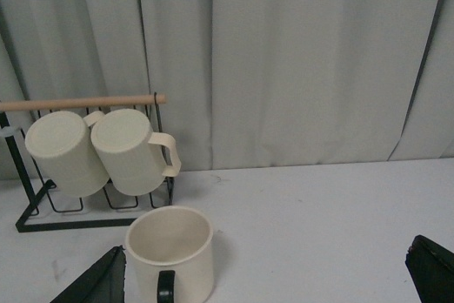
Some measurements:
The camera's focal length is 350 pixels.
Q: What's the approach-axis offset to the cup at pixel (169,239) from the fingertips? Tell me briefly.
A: Roughly 26.1 cm.
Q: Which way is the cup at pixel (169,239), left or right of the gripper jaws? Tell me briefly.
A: From what I can see, left.
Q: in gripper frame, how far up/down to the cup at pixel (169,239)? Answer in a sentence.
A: Move 22.7 cm down.
